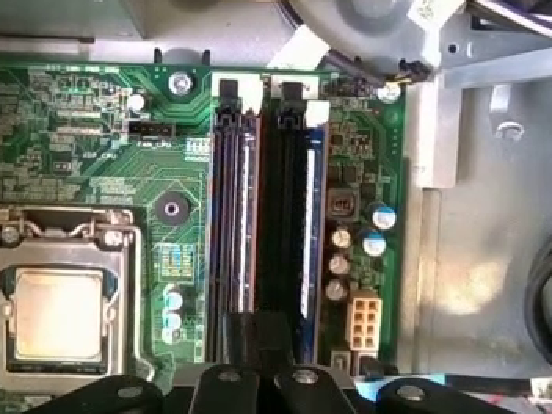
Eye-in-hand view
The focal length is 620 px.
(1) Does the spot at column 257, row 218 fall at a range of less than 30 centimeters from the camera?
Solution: yep
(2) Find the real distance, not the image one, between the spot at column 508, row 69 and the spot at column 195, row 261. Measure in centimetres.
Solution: about 11.7 centimeters
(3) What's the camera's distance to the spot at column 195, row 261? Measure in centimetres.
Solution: about 21.9 centimeters
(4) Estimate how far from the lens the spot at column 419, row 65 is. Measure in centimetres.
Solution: about 21.9 centimeters
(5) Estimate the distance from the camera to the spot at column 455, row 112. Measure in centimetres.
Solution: about 22.9 centimeters
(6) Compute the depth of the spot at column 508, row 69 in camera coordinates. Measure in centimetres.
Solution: about 18.2 centimeters
